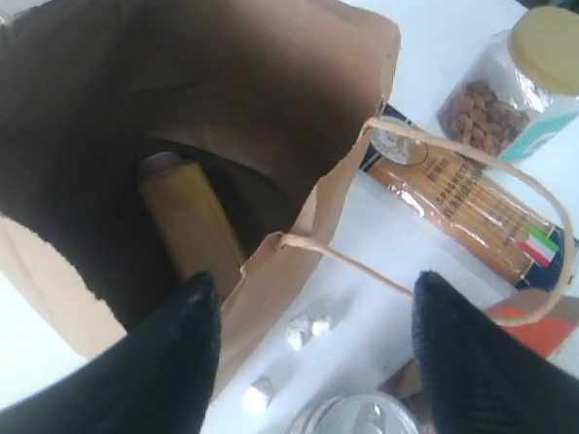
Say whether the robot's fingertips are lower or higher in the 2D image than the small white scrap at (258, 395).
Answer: Higher.
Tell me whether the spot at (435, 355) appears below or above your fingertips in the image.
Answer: Below.
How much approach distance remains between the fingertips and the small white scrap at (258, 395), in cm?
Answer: Roughly 20.3 centimeters.
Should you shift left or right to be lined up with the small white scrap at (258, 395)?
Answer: Left.
